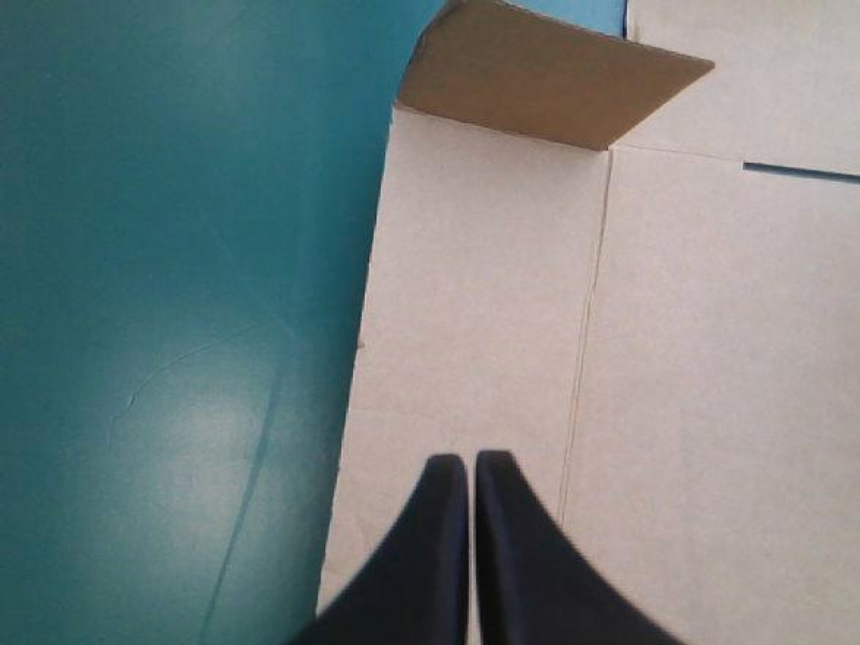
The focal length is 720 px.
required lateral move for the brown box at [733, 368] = right
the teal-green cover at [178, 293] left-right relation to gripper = left
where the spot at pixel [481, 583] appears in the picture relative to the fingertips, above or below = below
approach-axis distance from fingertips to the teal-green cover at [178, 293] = 9 in
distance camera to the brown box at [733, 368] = 12 in
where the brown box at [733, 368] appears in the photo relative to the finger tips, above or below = above
